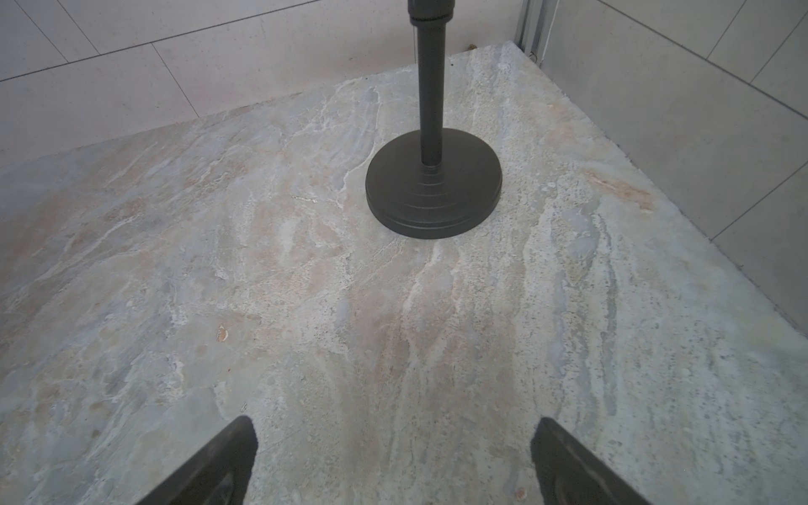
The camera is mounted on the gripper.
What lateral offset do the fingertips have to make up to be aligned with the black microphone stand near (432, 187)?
right by 31 mm
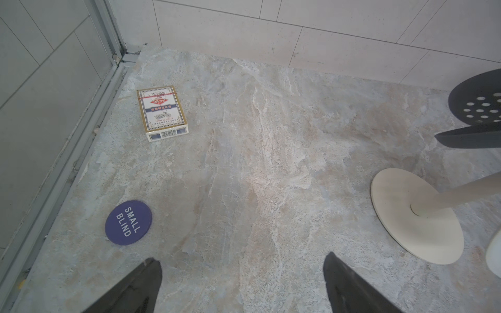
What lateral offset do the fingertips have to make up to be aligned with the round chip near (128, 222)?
left by 130 mm
